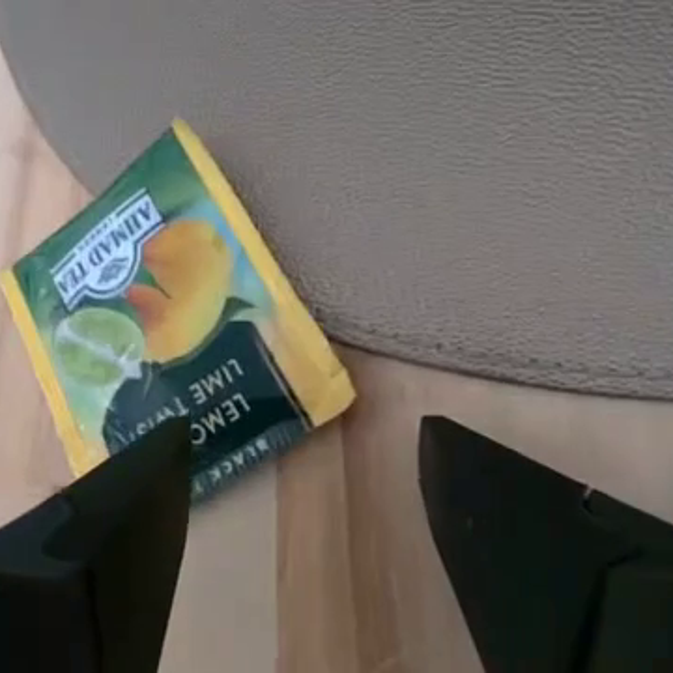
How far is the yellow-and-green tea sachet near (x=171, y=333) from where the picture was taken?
12.4 centimeters from the camera.
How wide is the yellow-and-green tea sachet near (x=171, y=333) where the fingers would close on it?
I'd put it at 5.8 centimeters.
